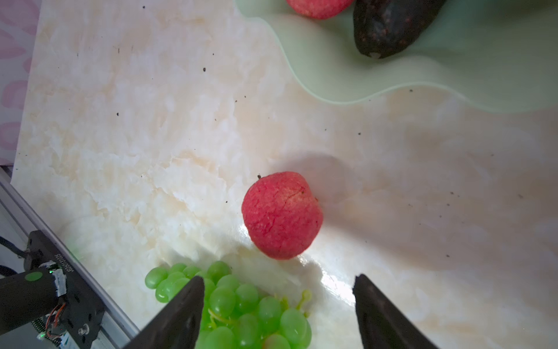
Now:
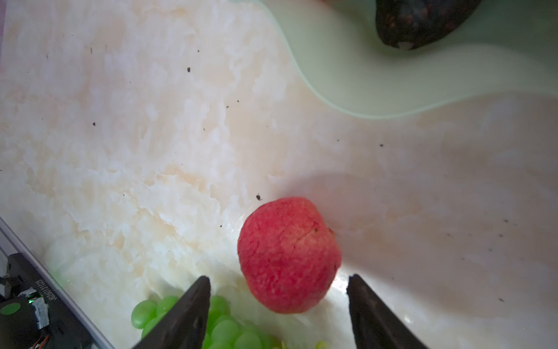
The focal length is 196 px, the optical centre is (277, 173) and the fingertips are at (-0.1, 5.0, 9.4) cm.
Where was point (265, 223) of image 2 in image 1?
[263, 186]
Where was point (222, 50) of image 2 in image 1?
[233, 54]
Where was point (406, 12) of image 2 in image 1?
[372, 31]
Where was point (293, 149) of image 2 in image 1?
[289, 137]
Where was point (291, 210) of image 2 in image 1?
[284, 178]
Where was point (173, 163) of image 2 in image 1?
[187, 148]
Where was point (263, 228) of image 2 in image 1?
[262, 190]
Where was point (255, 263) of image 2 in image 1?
[255, 213]
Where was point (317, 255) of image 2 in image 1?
[302, 209]
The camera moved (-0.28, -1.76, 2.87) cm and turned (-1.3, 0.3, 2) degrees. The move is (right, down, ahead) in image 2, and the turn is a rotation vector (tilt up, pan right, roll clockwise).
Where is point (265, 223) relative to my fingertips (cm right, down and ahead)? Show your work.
In image 1: (263, 186)
Lens distortion: small
Corrected for the turn = (263, 186) rotated by (1.3, -0.3, -2) degrees = (262, 182)
Parallax in y = 182 - 223 = -41 px
Pixels from centre = 182 - 173 = 9 px
Depth = (focal length * move down - pixels from centre * move ahead) / parallax = (196 * (-1.76) - 9 * 2.87) / (-41) = (-344.96 - 25.83) / (-41) = -370.79 / (-41) = 9.0 cm
Right of the camera ≈ -0.6 cm
Down from the camera ≈ 2.1 cm
From the fingertips = (right, down, depth) - fingertips = (-0.6, 2.1, 9.0) - (-0.1, 5.0, 9.4) = (-0.5, -2.9, -0.4) cm
Between the fingers? no
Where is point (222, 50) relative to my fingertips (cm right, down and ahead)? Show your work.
In image 1: (233, 54)
Lens distortion: small
Corrected for the turn = (233, 54) rotated by (1.3, -0.3, -2) degrees = (227, 49)
Parallax in x = 227 - 222 = 5 px, too small to triangulate
Depth by eye ≈ 15.5 cm
Right of the camera ≈ -4.3 cm
Down from the camera ≈ -9.2 cm
From the fingertips = (right, down, depth) - fingertips = (-4.3, -9.2, 15.5) - (-0.1, 5.0, 9.4) = (-4.2, -14.2, 6.1) cm
Between the fingers? no
